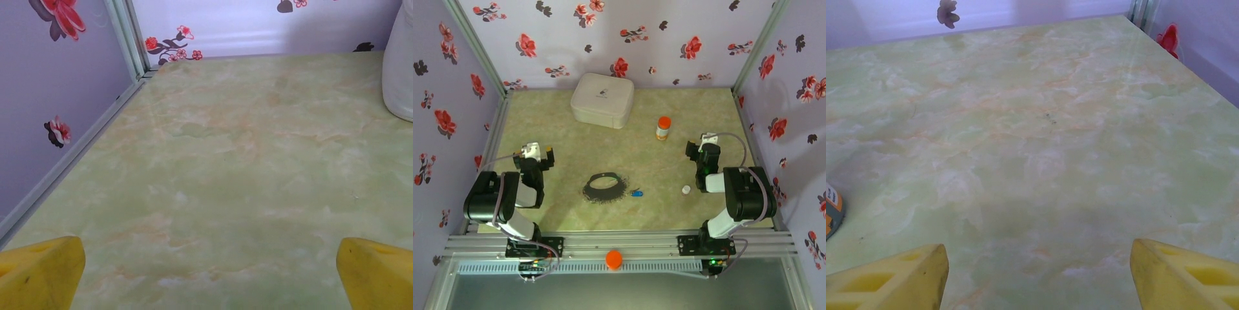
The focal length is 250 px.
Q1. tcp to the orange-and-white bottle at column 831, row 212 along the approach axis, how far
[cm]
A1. ~6.5 cm

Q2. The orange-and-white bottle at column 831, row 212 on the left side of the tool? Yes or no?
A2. yes

